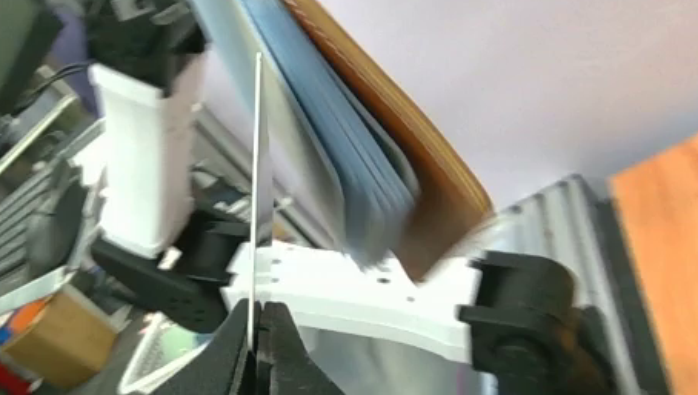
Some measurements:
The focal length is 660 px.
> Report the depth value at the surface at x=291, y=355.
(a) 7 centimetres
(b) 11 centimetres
b
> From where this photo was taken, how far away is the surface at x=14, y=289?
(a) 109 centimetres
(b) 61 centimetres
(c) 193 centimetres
b
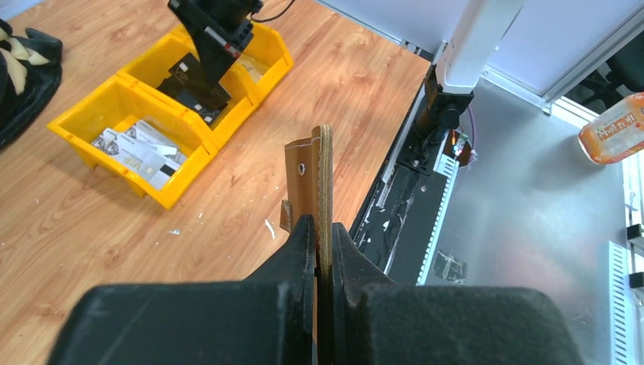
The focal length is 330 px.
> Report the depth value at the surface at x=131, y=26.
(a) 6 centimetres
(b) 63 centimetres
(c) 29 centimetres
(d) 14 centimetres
b
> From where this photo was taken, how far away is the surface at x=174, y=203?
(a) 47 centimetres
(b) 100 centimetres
a
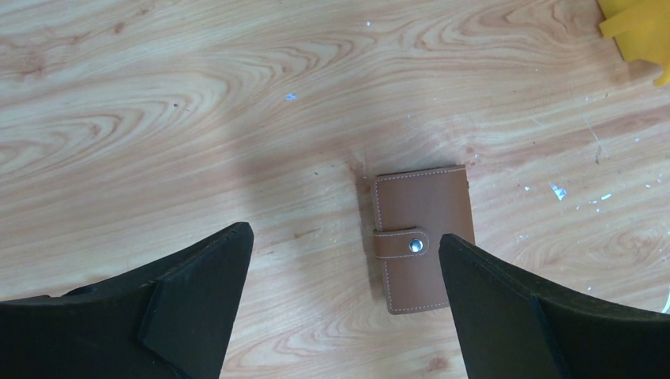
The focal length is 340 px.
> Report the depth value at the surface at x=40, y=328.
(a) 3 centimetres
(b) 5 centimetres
b
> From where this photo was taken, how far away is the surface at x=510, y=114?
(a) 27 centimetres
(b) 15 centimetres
a
